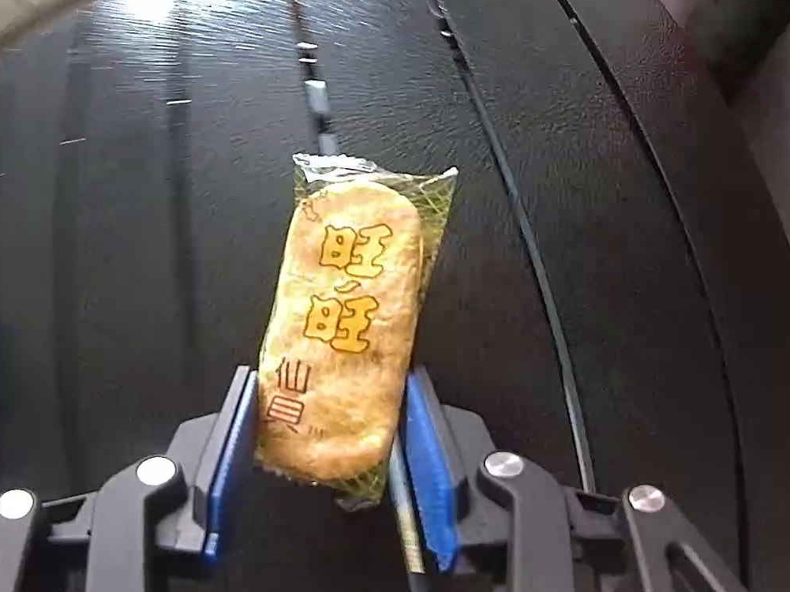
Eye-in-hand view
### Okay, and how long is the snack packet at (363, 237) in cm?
8.3 cm

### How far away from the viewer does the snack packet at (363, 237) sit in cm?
12.3 cm

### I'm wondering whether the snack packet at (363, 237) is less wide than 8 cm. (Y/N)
Y

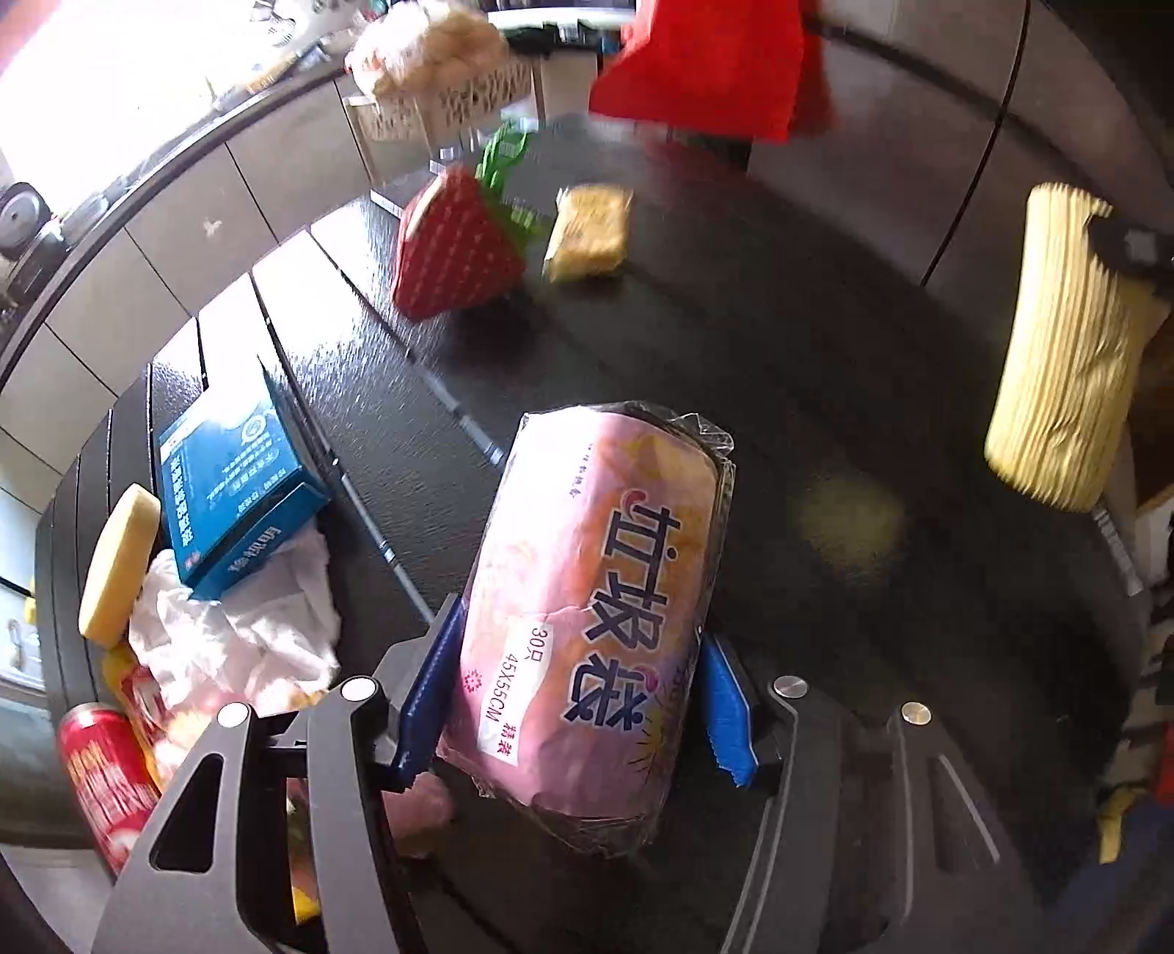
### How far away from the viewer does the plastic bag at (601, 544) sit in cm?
9.4 cm

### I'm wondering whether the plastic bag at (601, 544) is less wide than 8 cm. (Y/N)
Y

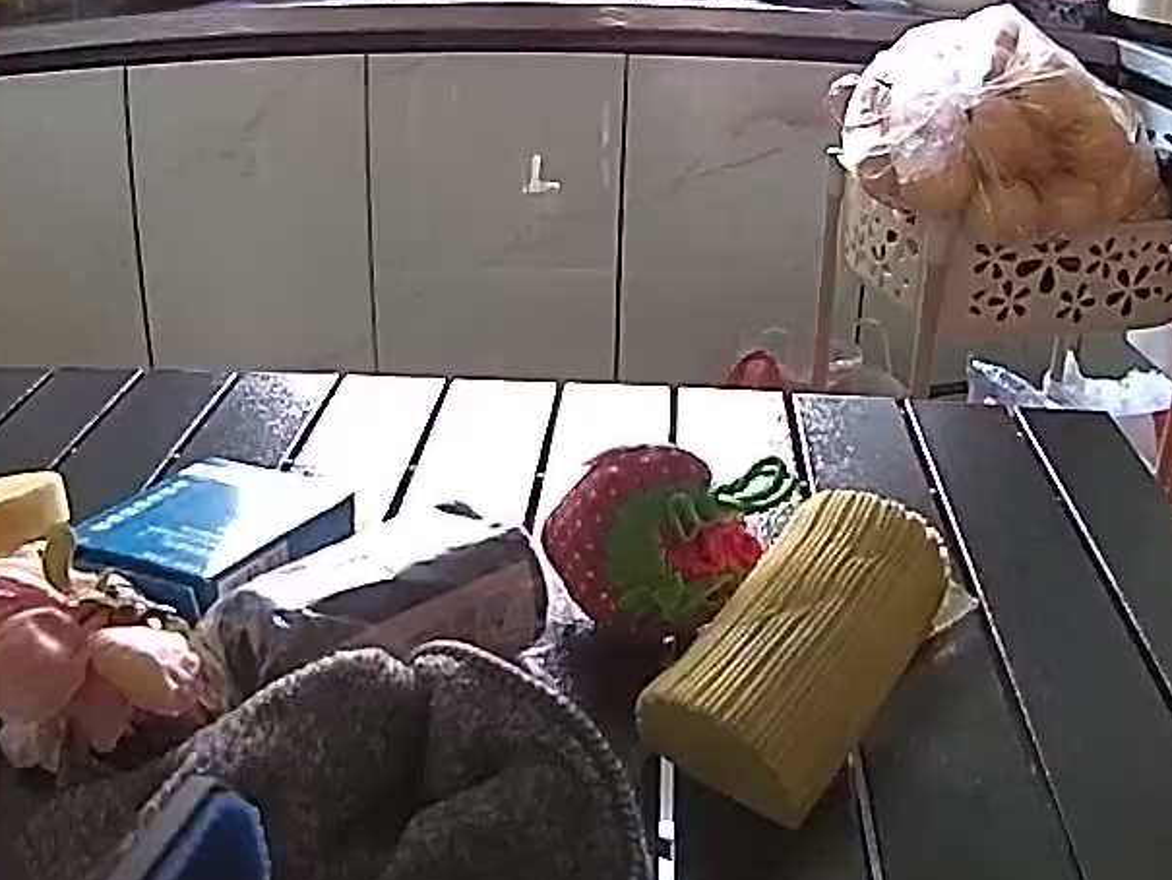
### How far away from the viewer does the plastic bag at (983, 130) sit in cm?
86.3 cm

